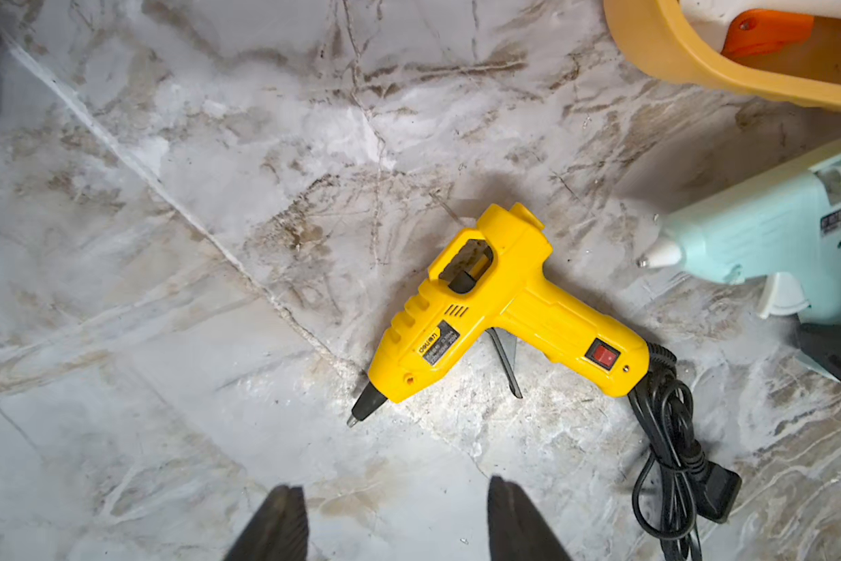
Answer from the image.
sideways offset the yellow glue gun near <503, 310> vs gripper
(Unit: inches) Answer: Right by 1.9 inches.
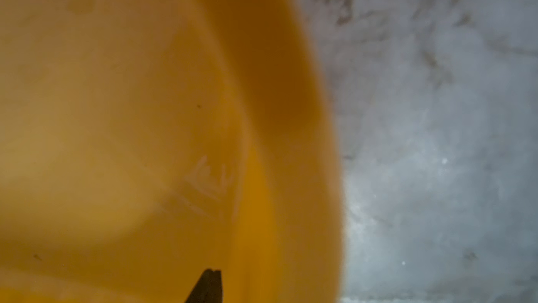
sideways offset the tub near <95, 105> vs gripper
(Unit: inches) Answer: Left by 2.3 inches.
